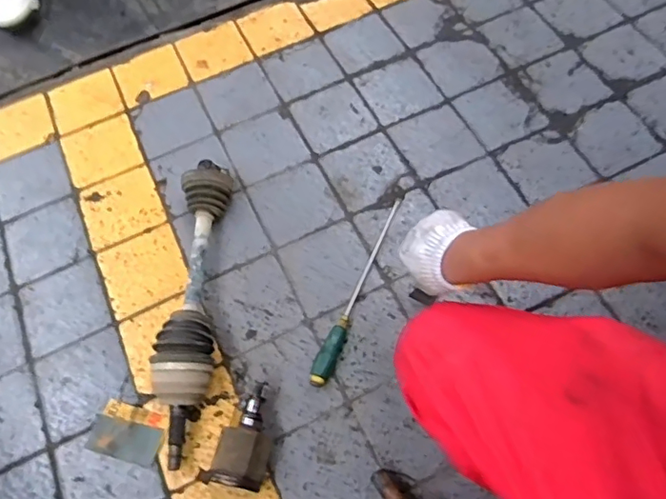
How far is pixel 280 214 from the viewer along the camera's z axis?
102.4 cm

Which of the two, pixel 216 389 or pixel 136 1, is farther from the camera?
pixel 136 1

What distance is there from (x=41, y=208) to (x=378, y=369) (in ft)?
2.388

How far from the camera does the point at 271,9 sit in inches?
50.72

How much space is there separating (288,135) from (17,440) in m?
0.724

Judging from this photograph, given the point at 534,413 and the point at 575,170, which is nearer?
the point at 534,413

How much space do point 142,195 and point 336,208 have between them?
1.270 feet

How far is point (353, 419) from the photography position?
2.807 ft

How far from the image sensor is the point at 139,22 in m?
1.314

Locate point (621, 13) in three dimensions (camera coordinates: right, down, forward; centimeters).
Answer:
(63.3, -51.7, 118.2)

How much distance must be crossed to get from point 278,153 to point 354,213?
207 mm

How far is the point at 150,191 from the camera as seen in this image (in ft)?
3.500

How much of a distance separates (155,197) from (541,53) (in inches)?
33.89

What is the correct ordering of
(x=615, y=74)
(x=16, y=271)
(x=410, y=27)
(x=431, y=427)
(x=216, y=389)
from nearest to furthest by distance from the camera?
(x=431, y=427), (x=216, y=389), (x=16, y=271), (x=615, y=74), (x=410, y=27)

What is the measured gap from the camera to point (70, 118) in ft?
3.815

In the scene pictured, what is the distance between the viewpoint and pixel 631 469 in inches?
18.68

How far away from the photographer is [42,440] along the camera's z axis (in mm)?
870

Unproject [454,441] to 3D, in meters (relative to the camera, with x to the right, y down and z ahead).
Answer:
(0.133, 0.209, 0.586)

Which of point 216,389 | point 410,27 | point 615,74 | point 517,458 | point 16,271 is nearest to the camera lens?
point 517,458

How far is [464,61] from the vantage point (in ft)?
3.820

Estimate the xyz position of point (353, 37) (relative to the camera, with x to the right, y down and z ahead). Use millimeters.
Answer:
(47, -476, 1211)

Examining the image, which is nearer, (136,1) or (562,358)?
(562,358)

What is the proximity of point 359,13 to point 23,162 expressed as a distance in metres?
0.813
